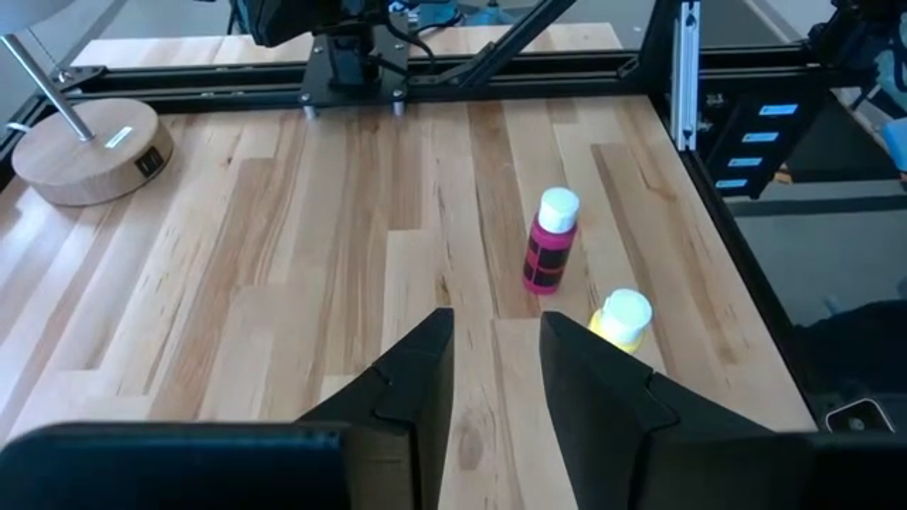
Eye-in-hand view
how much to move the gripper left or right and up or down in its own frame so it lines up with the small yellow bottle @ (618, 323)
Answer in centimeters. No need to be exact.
right: 9 centimeters; down: 7 centimeters

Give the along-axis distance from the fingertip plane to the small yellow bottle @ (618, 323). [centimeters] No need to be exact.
about 15 centimeters

